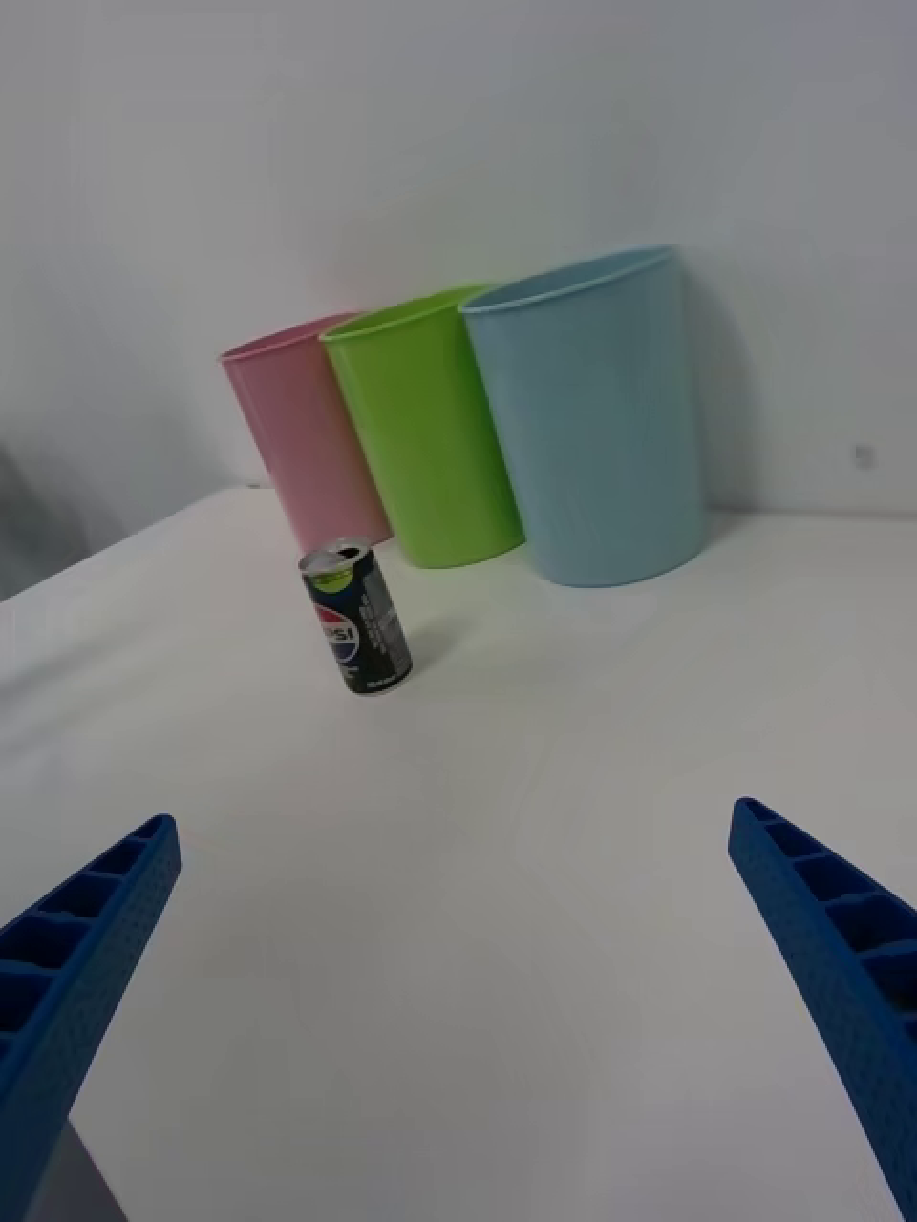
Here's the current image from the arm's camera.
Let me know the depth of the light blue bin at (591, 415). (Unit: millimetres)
523 mm
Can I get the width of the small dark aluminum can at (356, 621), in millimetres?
52 mm
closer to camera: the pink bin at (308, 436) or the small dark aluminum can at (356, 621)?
the small dark aluminum can
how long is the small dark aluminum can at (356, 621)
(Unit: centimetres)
11.0 cm
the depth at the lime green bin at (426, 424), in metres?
0.631 m
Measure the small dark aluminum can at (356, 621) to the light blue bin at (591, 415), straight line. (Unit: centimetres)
21.7 cm
